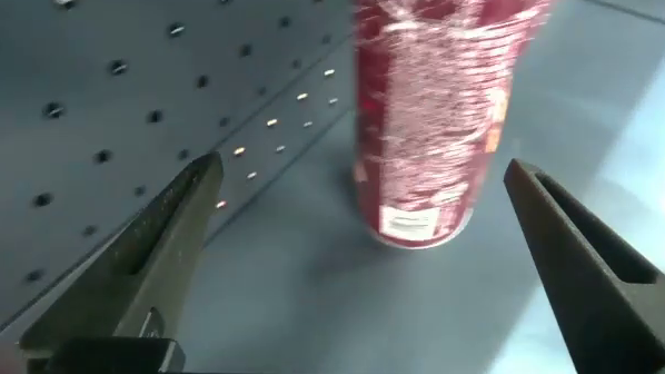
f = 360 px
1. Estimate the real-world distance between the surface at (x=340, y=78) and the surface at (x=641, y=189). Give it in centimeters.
roughly 20.0 centimeters
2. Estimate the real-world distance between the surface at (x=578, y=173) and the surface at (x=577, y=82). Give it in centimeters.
roughly 9.6 centimeters
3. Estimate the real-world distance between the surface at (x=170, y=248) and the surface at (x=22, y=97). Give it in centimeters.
roughly 7.2 centimeters
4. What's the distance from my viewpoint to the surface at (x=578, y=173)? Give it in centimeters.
roughly 23.2 centimeters
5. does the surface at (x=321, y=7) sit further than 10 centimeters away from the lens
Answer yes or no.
yes
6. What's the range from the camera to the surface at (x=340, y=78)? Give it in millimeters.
roughly 240 millimeters
